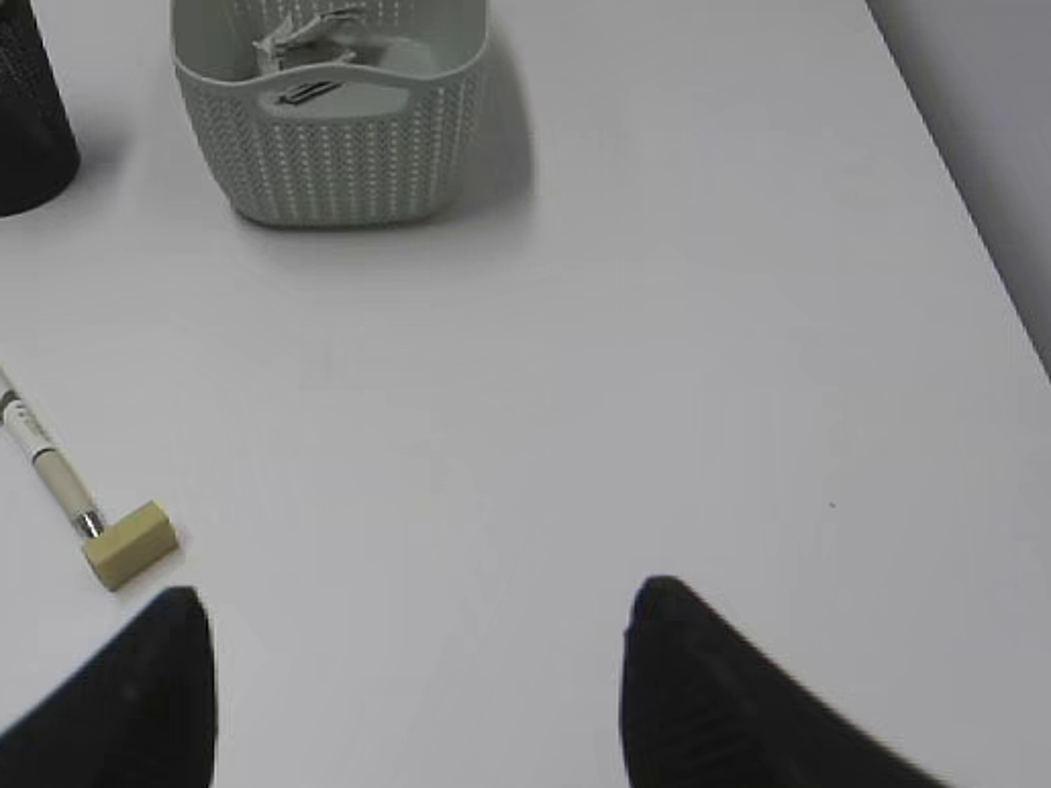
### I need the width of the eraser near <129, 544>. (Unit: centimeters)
2.1 centimeters wide.

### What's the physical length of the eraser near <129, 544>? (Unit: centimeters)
Roughly 3.1 centimeters.

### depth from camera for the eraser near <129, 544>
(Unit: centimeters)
The eraser near <129, 544> sits about 37.0 centimeters away.

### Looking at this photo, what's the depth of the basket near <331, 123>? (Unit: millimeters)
It's about 439 millimeters away.

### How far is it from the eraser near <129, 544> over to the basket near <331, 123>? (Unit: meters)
Looks like 0.202 meters.

